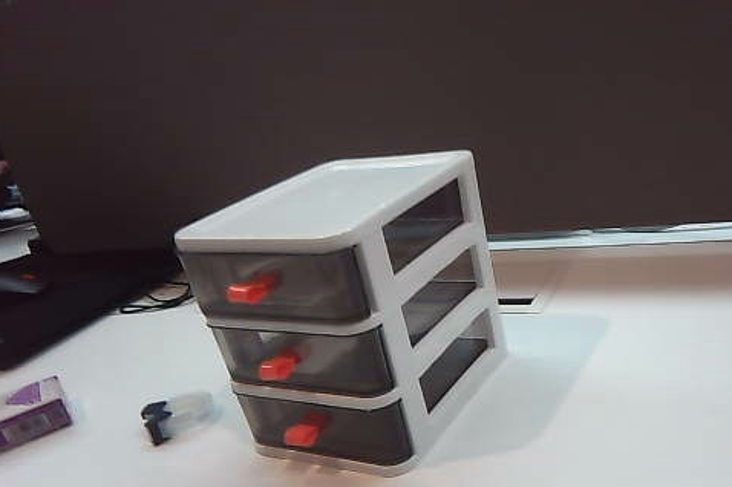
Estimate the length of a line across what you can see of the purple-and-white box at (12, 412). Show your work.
Physical span ≈ 4.3 cm
Edges: (7, 395), (22, 443)
Apparent span = √((22 − 7)² + (443 − 395)²) = 50 px
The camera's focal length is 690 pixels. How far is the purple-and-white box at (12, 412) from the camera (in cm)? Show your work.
Depth = focal length × physical span / apparent span = 690 × 4.3 / 50 = 59.3 cm
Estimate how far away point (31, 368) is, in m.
0.696
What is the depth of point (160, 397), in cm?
58.8
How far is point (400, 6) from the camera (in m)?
0.653
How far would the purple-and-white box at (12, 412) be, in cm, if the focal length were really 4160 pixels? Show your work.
Depth = focal length × physical span / apparent span = 4160 × 4.3 / 50 = 357.8 cm
